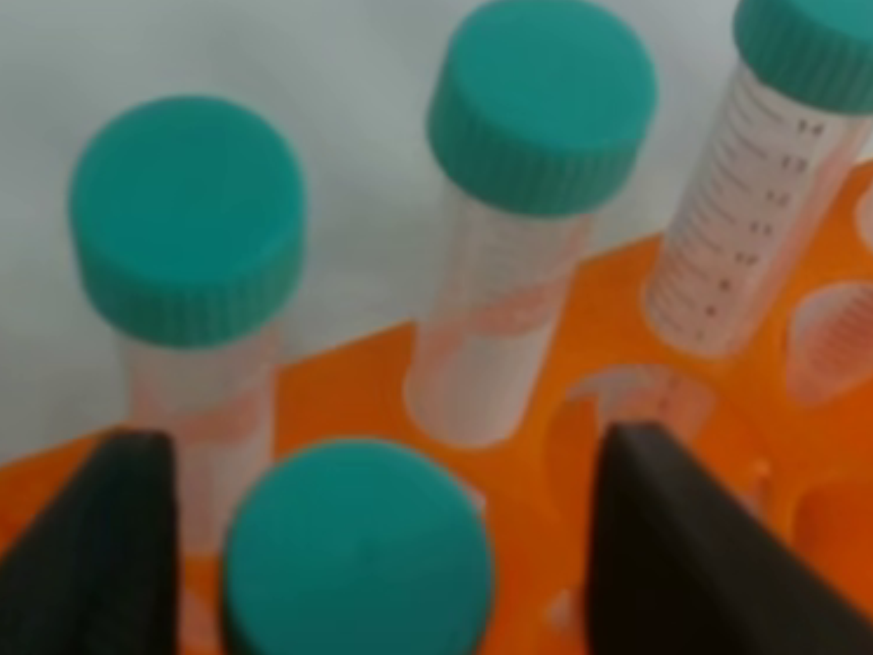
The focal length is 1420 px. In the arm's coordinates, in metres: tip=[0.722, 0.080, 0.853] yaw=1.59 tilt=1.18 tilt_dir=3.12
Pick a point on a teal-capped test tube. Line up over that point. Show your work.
Teal-capped test tube: pixel (357, 574)
Going straight down, the gripper lands at: (387, 532)
Offset right in the picture ≈ -0.004 m
Offset up in the picture ≈ -0.013 m
Picture right, in the arm's axes = (cos(yaw), sin(yaw)) = (cos(1.59), sin(1.59)) = (-0.019, 1.000)
Picture up, in the arm's axes = (-sin(yaw), cos(yaw)) = (-1.000, -0.019)
Move = offset right × picture right + offset up × picture up = -0.004 × (-0.019, 1.000) + (-0.013) × (-1.000, -0.019) = (0.013, -0.004) m
Target = tip + move = (0.722, 0.080) + (0.013, -0.004) = (0.735, 0.076) m
Length of the move = √(0.013² + (-0.004)²) = 0.014 m
Already lined up (within 0.02 m)? 0.014 < 0.02, so yes
